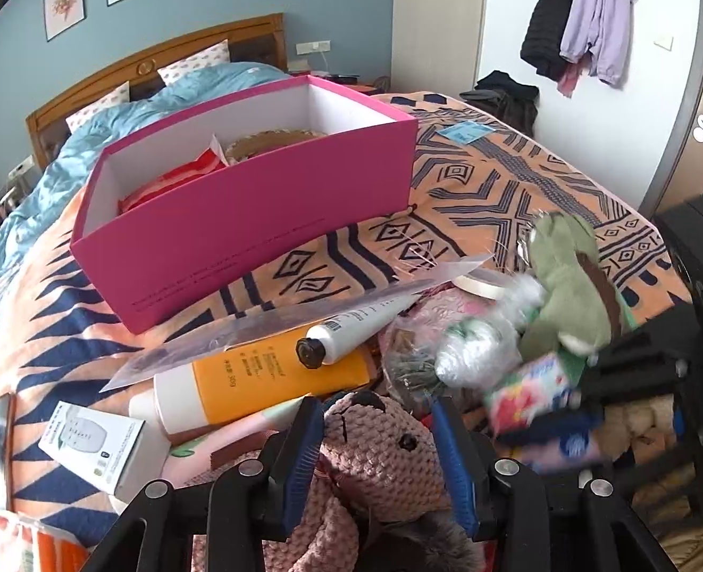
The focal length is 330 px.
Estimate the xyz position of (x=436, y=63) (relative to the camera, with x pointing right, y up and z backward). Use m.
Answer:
(0.521, 1.510, -1.769)

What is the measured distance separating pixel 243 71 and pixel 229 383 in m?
1.79

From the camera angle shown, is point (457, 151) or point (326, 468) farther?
point (457, 151)

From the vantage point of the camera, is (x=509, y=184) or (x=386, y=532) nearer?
(x=386, y=532)

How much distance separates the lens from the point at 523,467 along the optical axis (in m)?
0.07

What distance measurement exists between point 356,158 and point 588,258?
7.52 inches

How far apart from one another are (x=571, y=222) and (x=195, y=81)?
6.020 ft

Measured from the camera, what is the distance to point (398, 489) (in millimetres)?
107

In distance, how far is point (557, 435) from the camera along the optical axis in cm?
13.1

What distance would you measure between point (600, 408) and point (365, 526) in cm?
12.3

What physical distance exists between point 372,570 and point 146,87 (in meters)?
2.27

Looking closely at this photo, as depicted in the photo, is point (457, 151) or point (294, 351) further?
point (457, 151)

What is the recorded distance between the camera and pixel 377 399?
0.13 meters

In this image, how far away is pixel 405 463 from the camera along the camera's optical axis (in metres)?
0.11

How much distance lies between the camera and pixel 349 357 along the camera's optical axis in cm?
19.2

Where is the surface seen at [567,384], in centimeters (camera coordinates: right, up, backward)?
(12.0, -5.2, -14.7)

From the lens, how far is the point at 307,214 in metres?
0.27

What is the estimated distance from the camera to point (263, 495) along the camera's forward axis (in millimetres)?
67

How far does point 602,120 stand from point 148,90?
2.41 metres

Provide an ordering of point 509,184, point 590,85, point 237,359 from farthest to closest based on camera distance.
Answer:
point 590,85, point 509,184, point 237,359

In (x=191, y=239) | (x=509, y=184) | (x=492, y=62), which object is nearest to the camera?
(x=191, y=239)

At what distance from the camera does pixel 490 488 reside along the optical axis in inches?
2.60

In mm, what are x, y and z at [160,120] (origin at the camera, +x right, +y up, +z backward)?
(-243, 215, -326)
